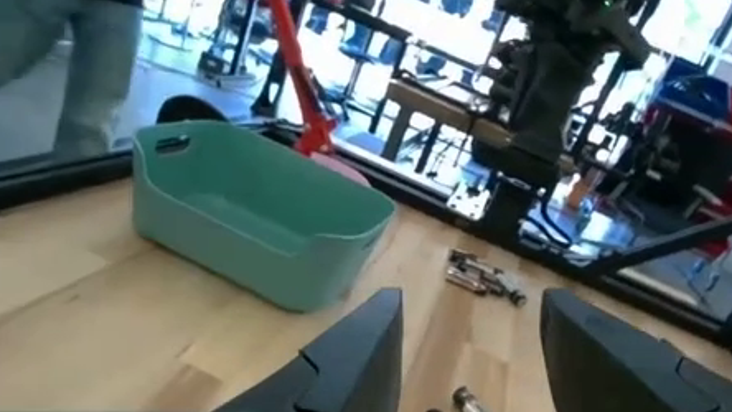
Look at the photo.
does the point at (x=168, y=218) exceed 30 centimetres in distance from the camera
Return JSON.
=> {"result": true}
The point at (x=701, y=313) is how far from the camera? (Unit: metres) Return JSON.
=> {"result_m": 0.705}
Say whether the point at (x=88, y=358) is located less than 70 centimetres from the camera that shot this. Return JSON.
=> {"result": true}
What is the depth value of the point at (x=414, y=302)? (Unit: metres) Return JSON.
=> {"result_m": 0.494}
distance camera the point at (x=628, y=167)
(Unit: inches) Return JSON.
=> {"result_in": 99.7}
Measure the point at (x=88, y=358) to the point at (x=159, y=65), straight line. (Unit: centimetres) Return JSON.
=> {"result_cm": 359.7}
